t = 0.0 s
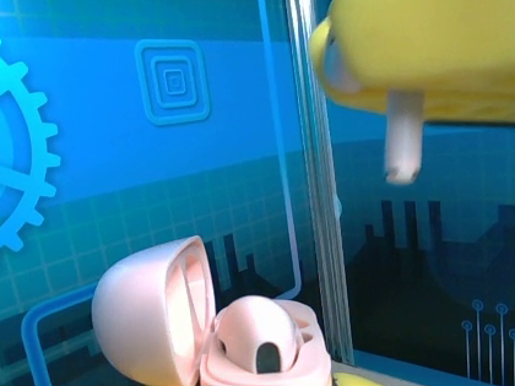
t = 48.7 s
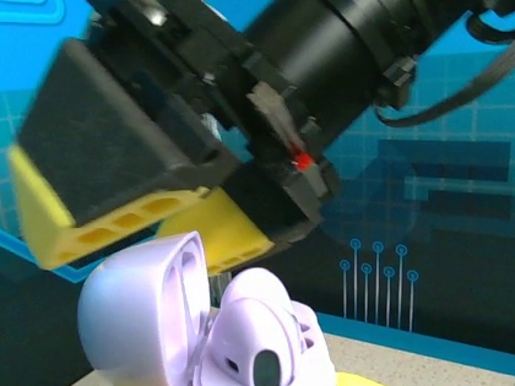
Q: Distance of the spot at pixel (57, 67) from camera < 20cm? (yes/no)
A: Yes.
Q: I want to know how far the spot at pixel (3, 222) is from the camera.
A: 57.1cm.
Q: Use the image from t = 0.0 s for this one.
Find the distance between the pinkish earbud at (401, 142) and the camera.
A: 7.8cm.
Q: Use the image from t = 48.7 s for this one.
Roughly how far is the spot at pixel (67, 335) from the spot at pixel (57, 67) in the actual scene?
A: 59.4cm.
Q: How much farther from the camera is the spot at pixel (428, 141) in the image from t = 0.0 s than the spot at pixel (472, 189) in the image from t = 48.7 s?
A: 11.8cm.
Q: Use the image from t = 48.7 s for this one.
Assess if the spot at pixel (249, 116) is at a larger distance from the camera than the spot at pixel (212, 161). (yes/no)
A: Yes.
